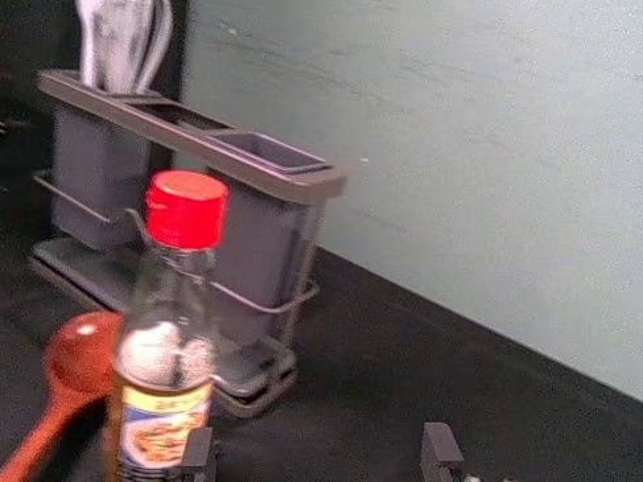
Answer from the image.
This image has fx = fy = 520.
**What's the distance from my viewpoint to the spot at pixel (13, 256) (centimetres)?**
42.6 cm.

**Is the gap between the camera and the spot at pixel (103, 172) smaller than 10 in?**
No.

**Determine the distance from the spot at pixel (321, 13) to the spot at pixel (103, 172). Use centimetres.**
61.3 cm.

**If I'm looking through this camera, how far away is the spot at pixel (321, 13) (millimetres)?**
862 mm.

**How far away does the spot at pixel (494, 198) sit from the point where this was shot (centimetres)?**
80.4 cm.

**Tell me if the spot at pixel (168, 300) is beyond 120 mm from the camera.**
Yes.

